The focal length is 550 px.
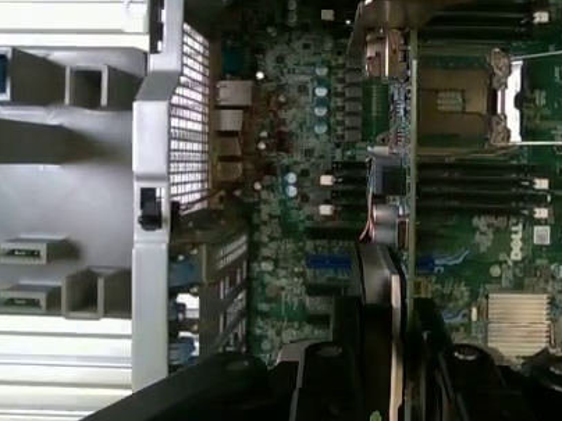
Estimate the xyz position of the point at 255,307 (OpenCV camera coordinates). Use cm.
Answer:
(-1.8, 7.1, 41.2)

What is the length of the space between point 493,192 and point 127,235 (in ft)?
0.905

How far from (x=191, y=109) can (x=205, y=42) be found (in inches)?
2.23

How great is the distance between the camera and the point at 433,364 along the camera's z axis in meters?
0.114

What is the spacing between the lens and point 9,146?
379 mm

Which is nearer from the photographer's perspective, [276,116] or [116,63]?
[276,116]

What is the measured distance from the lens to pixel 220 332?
13.35 inches

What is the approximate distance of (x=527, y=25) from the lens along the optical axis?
0.357 meters

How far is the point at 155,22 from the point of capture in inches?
10.52

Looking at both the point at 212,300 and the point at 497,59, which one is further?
the point at 497,59

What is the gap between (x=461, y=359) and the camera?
109mm

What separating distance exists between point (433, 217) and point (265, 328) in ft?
0.483

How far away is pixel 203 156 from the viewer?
0.356m

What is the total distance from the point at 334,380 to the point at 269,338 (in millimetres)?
315

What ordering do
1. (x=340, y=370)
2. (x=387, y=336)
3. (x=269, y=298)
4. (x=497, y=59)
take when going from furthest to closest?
(x=269, y=298) > (x=497, y=59) > (x=387, y=336) > (x=340, y=370)

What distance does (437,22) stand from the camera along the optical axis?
370 millimetres

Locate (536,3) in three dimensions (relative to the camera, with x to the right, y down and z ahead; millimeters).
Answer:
(173, -141, 347)

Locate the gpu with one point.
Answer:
(386, 97)
